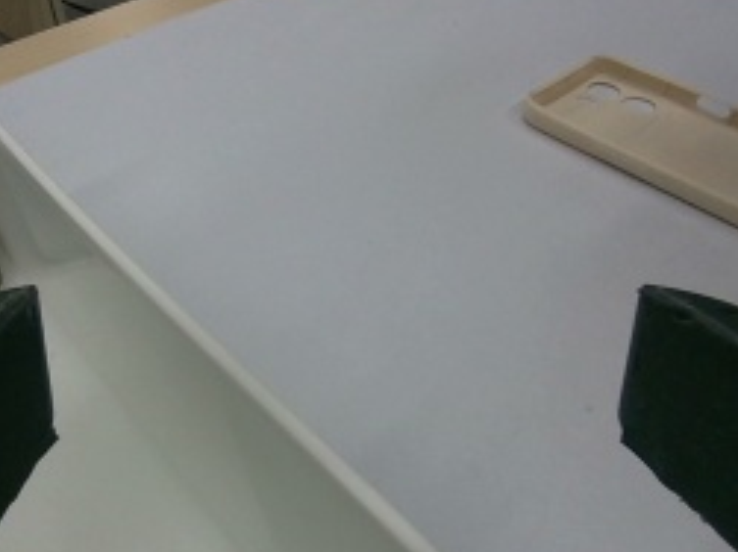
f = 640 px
| real distance the surface at (342, 115) to the surface at (416, 380) | 18.0 cm |
| the surface at (351, 221) or the surface at (571, 524) in front | the surface at (571, 524) |
| lens-to-surface at (219, 71) distance | 38.2 cm |
| depth of the surface at (416, 380) | 23.5 cm |
| the surface at (733, 506) camera depth | 8.4 cm |
| the surface at (86, 95) distance from lens | 35.5 cm |
| depth of the surface at (342, 115) | 35.8 cm |
